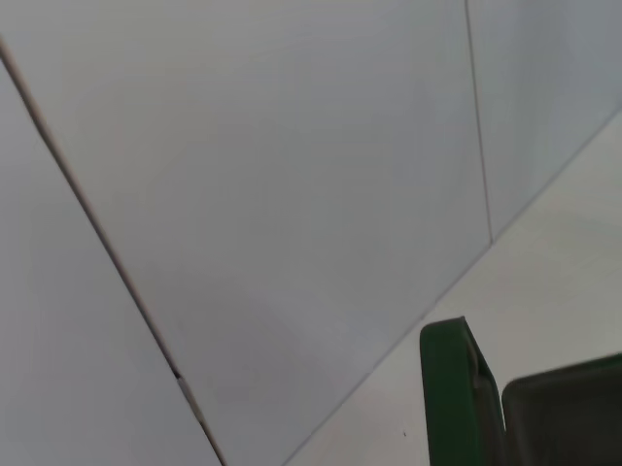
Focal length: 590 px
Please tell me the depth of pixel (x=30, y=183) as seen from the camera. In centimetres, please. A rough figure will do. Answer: It's about 31 cm away.
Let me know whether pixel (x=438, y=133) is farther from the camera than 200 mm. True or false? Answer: true
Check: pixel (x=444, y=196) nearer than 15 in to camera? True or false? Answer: false
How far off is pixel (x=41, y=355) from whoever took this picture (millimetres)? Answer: The camera is 335 mm from pixel (x=41, y=355).
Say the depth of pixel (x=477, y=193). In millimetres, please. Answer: Somewhere near 637 mm.
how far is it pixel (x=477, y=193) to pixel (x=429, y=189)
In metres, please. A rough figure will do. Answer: Around 0.09 m, point to point.
